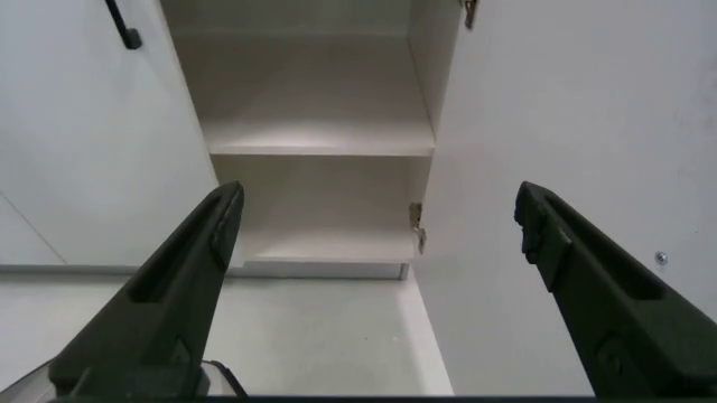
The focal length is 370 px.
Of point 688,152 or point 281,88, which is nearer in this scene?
point 688,152

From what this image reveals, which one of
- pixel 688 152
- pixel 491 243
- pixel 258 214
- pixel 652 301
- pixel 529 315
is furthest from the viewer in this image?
pixel 258 214

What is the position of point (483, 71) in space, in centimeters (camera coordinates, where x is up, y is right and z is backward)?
(15.0, 14.4, -40.9)

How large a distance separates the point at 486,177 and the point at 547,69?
0.147 m

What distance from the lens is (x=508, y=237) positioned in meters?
0.382

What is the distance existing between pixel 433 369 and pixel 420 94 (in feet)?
1.779

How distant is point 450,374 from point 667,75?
53.7 cm

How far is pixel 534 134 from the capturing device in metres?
0.325

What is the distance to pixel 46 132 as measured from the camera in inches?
21.78

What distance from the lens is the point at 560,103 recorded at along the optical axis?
0.287 metres

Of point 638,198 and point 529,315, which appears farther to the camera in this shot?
point 529,315

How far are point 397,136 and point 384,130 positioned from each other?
25mm

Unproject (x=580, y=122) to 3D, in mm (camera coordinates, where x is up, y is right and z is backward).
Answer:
(60, 166, -268)

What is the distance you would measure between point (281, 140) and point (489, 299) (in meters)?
0.393

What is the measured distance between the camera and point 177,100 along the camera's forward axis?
51.2 cm

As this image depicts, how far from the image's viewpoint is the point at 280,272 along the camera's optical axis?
2.849 feet

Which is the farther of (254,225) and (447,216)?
(254,225)

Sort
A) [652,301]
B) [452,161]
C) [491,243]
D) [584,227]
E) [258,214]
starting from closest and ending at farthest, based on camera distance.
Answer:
[652,301] → [584,227] → [491,243] → [452,161] → [258,214]

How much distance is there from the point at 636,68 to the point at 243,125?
0.551m

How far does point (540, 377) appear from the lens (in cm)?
34.7

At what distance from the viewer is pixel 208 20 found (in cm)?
86.5

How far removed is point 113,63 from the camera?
475 mm

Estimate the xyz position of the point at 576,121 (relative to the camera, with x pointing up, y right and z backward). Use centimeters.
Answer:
(6.2, 16.5, -27.2)
